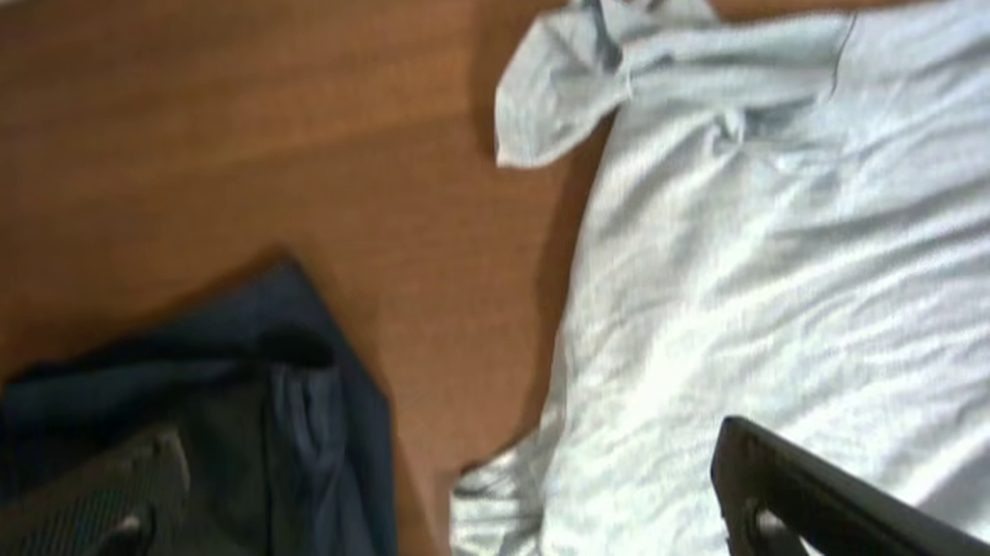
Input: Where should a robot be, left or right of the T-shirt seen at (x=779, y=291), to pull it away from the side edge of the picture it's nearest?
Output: Left
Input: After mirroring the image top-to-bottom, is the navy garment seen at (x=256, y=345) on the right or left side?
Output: Left
